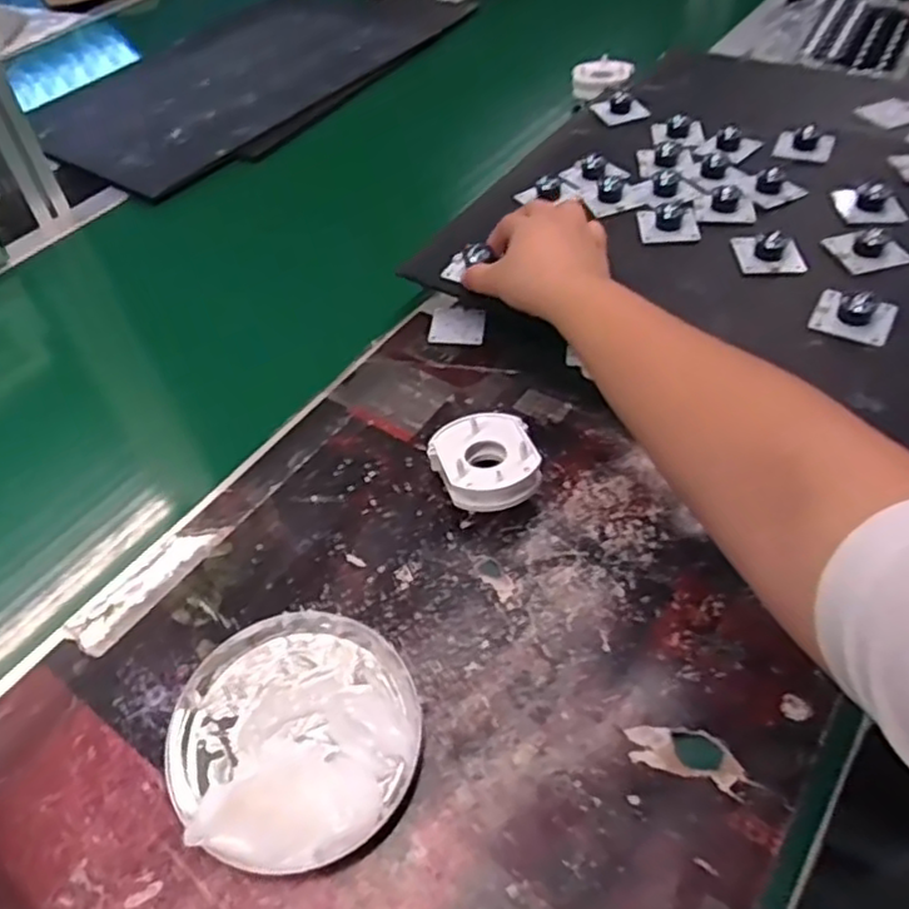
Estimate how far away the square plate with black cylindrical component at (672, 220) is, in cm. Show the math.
Endpoints: (637, 224), (698, 224)
Physical size ≈ 4.7 cm
Apparent size = 698 - 637 = 61 px
Focal length ≈ 740 px
Distance = focal length × physical size / apparent size = 740 × 4.7 / 61 = 57.0 cm
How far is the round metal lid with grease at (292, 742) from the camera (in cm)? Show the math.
Endpoints: (294, 611), (292, 875)
Physical size ≈ 13.5 cm
Apparent size = √((294 - 292)² + (875 - 611)²) = 264 px
Distance = focal length × physical size / apparent size = 740 × 13.5 / 264 = 37.8 cm
